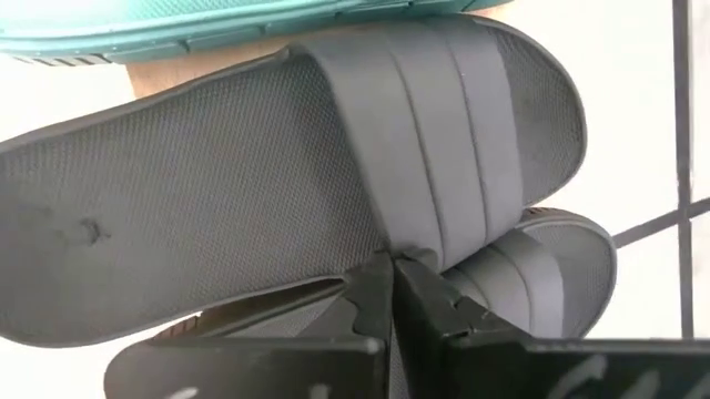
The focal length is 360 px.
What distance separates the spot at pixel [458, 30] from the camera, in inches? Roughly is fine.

Maybe 5 inches.

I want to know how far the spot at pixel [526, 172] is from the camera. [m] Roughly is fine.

About 0.16 meters from the camera.

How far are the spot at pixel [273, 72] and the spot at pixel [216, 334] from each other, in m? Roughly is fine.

About 0.10 meters, straight-line.

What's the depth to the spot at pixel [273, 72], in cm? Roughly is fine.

Somewhere near 12 centimeters.

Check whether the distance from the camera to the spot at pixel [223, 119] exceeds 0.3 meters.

no

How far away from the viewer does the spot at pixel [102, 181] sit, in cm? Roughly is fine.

Somewhere near 12 centimeters.

